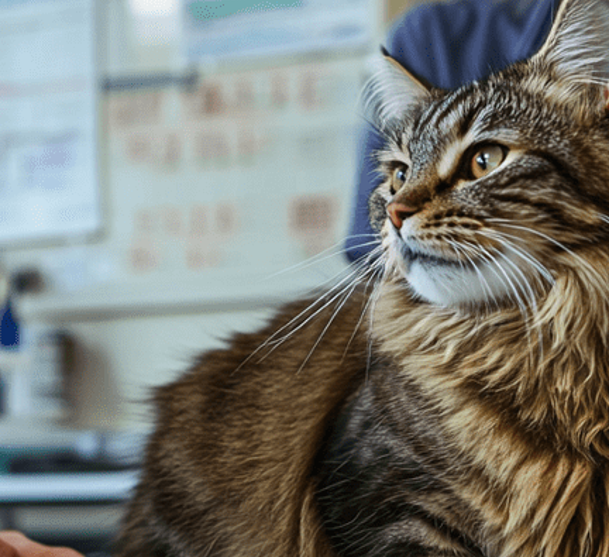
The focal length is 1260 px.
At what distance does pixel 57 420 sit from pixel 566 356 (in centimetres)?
304

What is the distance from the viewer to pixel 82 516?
2.81m

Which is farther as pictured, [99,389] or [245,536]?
[99,389]

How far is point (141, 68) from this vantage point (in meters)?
3.79

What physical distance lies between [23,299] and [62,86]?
0.68 meters

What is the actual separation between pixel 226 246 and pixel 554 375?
283cm

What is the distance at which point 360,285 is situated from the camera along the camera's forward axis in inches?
44.4

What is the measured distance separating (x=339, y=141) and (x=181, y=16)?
63 centimetres

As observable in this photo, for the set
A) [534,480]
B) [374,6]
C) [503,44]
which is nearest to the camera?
[534,480]

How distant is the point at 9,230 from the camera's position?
155 inches

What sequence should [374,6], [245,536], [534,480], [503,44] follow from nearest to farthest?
[534,480], [245,536], [503,44], [374,6]

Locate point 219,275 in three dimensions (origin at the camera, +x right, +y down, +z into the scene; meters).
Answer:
(-0.25, -0.01, 3.66)

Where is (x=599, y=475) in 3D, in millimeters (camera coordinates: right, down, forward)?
(197, 132, 871)

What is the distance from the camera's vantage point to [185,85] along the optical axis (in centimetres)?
373

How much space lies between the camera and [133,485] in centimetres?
126

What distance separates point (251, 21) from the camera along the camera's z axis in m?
3.65

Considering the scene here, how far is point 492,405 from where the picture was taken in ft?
2.93

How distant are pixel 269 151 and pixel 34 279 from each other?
33.6 inches

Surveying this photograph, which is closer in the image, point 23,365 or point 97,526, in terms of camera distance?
point 97,526

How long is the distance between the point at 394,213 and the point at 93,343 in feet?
9.75

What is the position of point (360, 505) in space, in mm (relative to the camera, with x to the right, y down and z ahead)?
(39, 163, 922)

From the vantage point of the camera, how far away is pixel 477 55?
1600 mm

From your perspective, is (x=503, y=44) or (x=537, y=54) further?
(x=503, y=44)
